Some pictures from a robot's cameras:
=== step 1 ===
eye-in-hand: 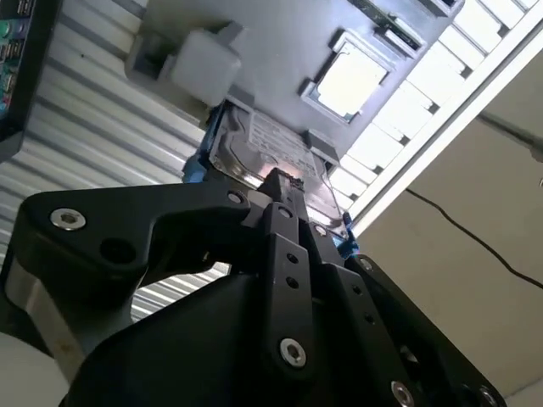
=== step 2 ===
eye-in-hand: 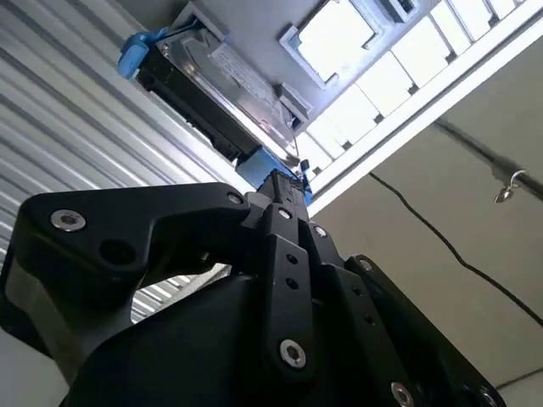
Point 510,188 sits 46.3 cm from the camera.
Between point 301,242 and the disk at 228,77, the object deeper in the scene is the disk at 228,77.
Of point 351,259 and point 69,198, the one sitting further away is point 351,259.
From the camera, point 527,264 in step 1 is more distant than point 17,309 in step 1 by 145.7 cm.
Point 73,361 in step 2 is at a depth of 6.0 cm.
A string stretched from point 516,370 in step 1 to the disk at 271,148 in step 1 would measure 259.4 cm.
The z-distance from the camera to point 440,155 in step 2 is 101.1 cm.
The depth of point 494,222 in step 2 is 122.3 cm.
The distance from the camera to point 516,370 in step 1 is 206.0 cm.
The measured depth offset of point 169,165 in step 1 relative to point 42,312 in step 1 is 28.4 cm.
